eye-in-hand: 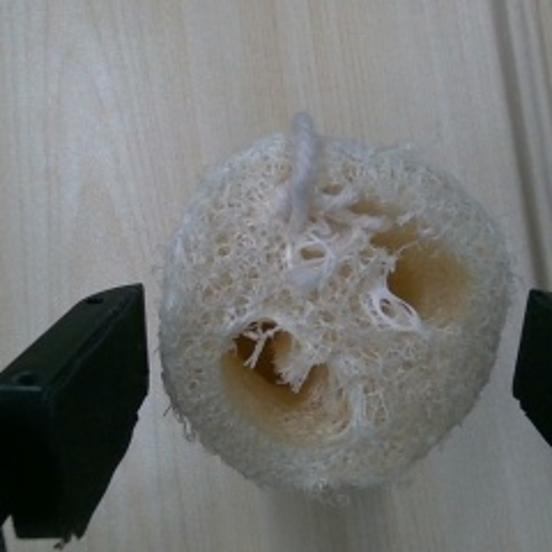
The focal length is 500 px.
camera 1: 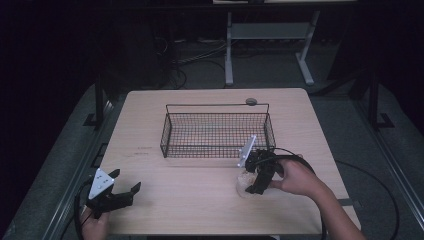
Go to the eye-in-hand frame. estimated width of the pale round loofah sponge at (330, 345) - 6 centimeters
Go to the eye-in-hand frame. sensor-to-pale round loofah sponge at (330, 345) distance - 8 centimeters
